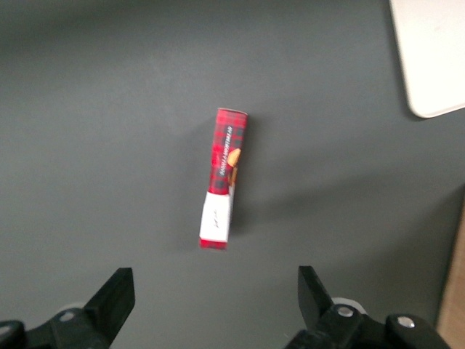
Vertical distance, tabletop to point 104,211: 0.0 cm
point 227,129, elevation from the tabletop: 10.2 cm
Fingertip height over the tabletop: 34.4 cm
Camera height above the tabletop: 49.3 cm
